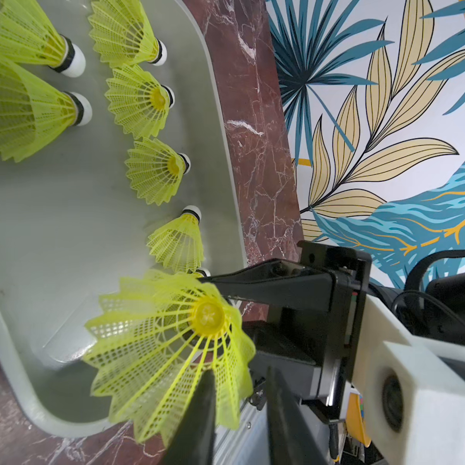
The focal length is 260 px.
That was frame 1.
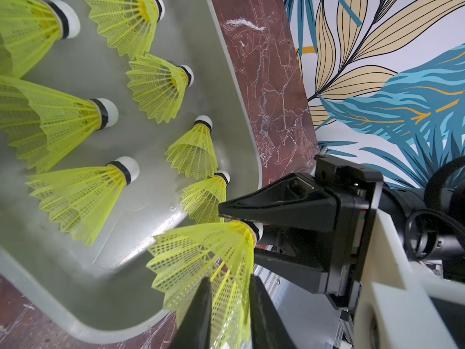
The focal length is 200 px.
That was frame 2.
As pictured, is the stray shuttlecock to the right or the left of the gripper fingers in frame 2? Left.
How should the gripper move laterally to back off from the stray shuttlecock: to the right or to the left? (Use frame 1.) Right.
